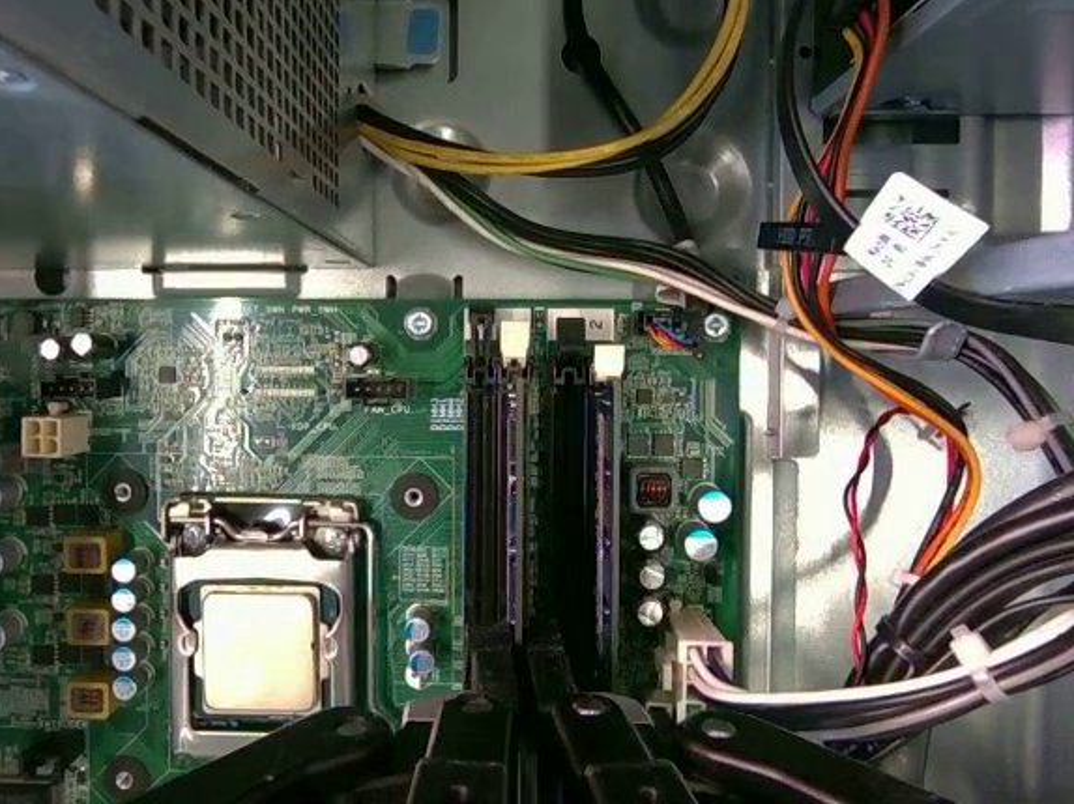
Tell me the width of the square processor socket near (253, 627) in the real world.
about 30mm
